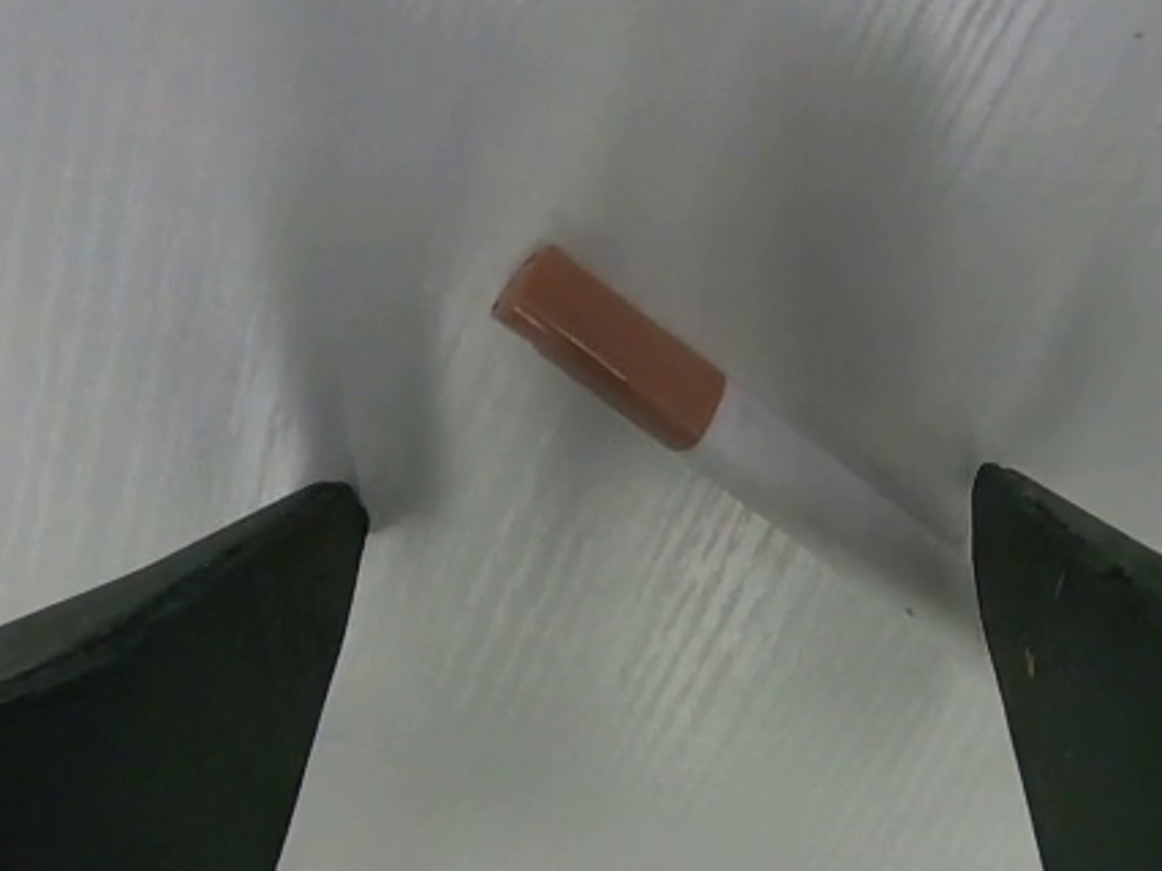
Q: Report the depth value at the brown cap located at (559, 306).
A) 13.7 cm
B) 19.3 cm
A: A) 13.7 cm
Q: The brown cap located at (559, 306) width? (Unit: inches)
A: 0.5 in
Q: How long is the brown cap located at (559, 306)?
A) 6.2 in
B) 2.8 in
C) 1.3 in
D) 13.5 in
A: C) 1.3 in
